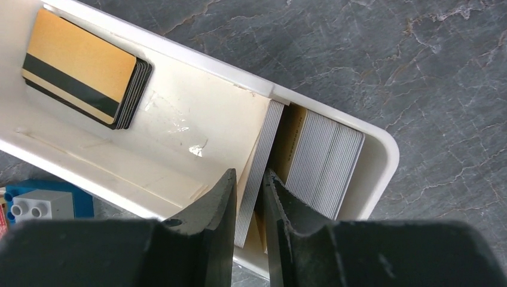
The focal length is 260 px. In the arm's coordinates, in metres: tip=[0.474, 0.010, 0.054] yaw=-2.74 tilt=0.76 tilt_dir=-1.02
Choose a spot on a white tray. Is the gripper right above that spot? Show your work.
White tray: at (382, 162)
Spot straight below the gripper: (249, 173)
Error right in the picture ≈ 0.068 m
Error up in the picture ≈ 0.011 m
Picture right, in the arm's axes = (cos(yaw), sin(yaw)) = (cos(-2.74), sin(-2.74)) = (-0.920, -0.391)
Picture up, in the arm's axes = (-sin(yaw), cos(yaw)) = (0.391, -0.920)
Move = error right * picture right + error up * picture up = 0.068 * (-0.920, -0.391) + 0.011 * (0.391, -0.920) = (-0.058, -0.037) m
New position = tip + move = (0.474, 0.010) + (-0.058, -0.037) = (0.416, -0.027) m
Length of the move = sqrt((-0.058)^2 + (-0.037)^2) = 0.069 m
Lined up (within 0.02 m)? 0.069 >= 0.02, so no
